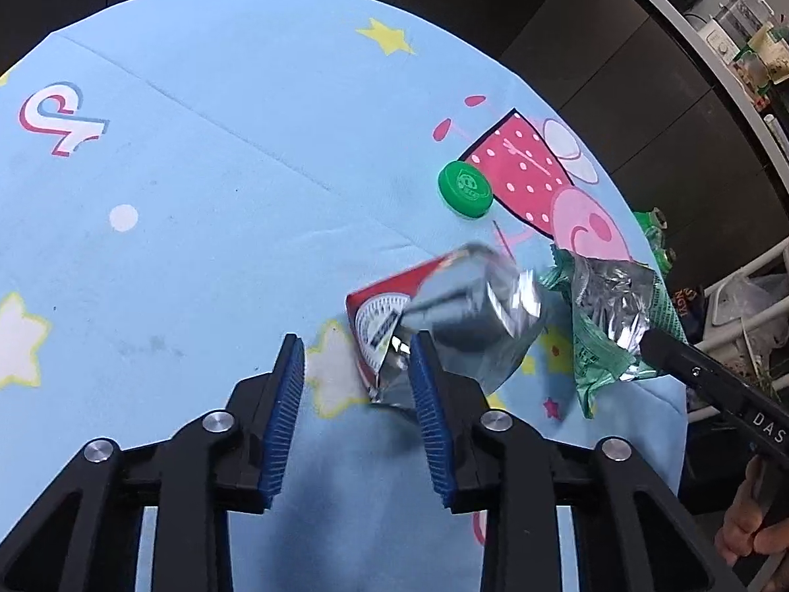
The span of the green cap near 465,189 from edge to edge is 3.8 centimeters.
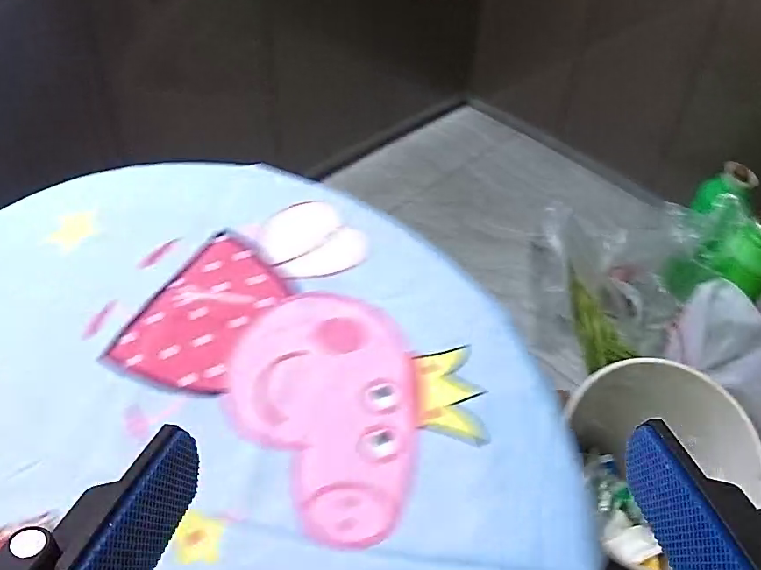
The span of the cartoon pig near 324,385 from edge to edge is 8.6 centimeters.
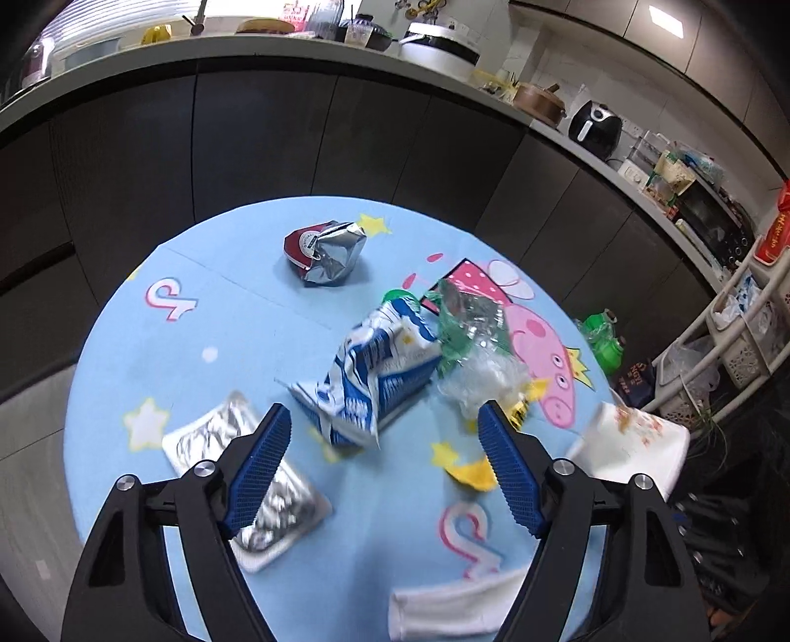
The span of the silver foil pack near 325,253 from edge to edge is 6.9 centimeters.
